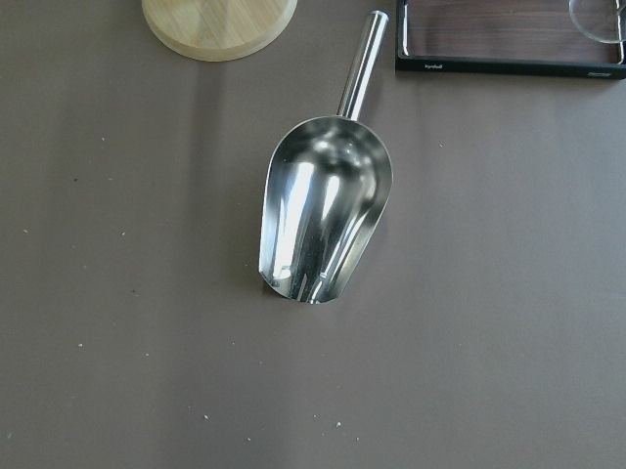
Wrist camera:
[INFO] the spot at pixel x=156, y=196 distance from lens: 39.4 cm
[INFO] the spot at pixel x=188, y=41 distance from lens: 41.5 cm
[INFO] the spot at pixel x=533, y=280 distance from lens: 36.9 cm
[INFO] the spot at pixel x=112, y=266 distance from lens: 38.0 cm
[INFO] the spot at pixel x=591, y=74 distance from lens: 40.6 cm
